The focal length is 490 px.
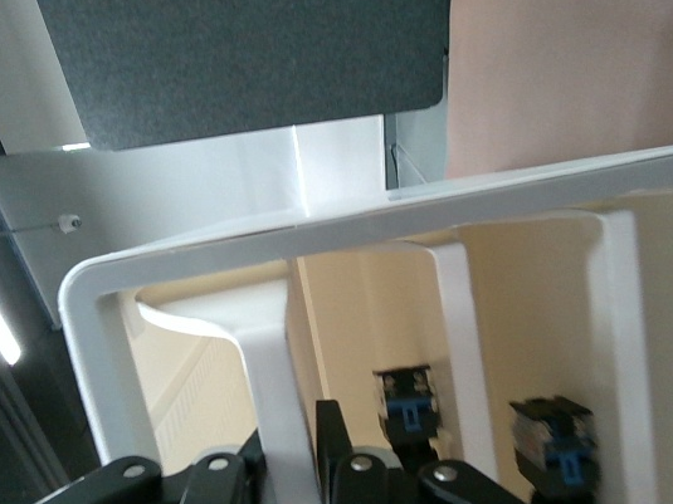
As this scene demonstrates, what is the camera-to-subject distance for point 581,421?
9.19 inches

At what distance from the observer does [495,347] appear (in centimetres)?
25.6

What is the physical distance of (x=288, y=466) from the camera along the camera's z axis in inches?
5.17

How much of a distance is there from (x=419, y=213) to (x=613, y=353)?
0.104 meters

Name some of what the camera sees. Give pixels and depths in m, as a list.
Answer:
- wall [288, 368]: 0.131 m

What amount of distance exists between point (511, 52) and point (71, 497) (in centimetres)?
46.6

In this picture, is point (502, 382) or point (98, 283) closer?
point (98, 283)

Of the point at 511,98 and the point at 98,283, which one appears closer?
the point at 98,283

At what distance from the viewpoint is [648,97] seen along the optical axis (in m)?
0.286

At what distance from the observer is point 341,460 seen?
12.1cm

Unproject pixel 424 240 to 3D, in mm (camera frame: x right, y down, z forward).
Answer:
(33, -4, 183)

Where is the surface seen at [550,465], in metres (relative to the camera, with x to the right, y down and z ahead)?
(0.104, 0.104, 0.234)

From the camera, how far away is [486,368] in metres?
0.186

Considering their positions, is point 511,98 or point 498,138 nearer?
point 511,98

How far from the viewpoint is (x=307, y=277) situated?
0.923 feet

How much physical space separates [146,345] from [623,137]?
0.306m

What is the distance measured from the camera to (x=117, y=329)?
0.174 metres

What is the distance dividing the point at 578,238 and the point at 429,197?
3.03 inches
